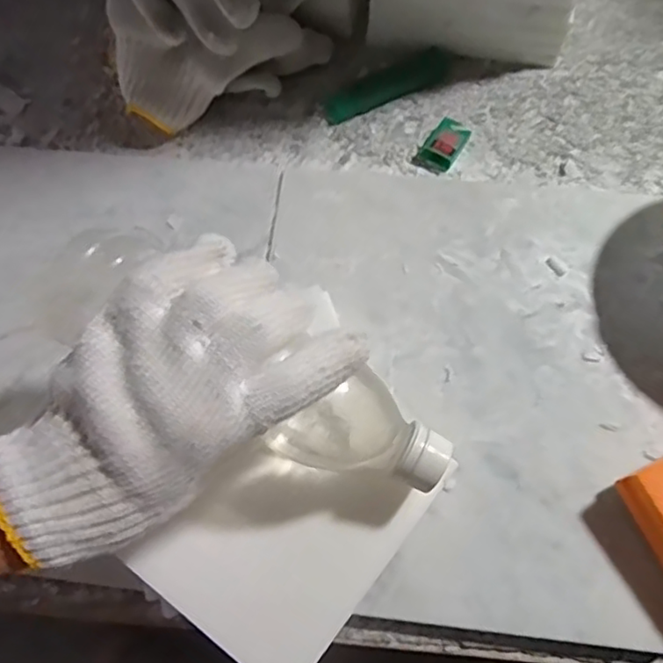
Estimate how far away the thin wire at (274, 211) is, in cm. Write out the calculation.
Endpoints: (280, 170), (269, 262)
Physical size ≈ 6.6 cm
Size in pixels = √((280 - 269)² + (262 - 170)²) = 93 px
Focal length ≈ 620 px
Distance from the camera = focal length · physical size / size in pixels = 620 · 6.6 / 93 = 44.0 cm
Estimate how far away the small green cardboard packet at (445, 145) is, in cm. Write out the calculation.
Endpoints: (460, 123), (425, 170)
Physical size ≈ 4.4 cm
Size in pixels = √((460 - 425)² + (170 - 123)²) = 59 px
Distance from the camera = focal length · physical size / size in pixels = 620 · 4.4 / 59 = 46.2 cm
